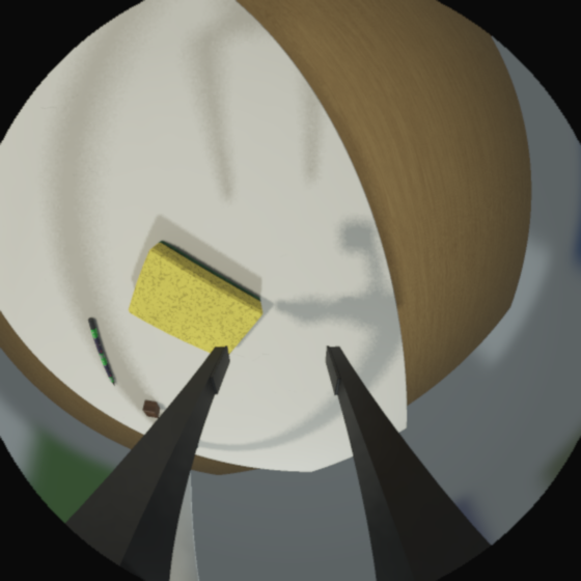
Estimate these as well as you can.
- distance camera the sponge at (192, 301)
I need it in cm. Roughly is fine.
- 16 centimetres
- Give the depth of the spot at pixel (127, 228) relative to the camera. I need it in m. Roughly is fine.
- 0.13 metres
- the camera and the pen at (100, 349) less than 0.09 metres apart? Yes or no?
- no
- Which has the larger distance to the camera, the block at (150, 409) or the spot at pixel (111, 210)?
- the block at (150, 409)
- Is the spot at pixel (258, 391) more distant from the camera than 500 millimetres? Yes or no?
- no
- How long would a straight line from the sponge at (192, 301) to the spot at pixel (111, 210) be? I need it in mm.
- 117 millimetres
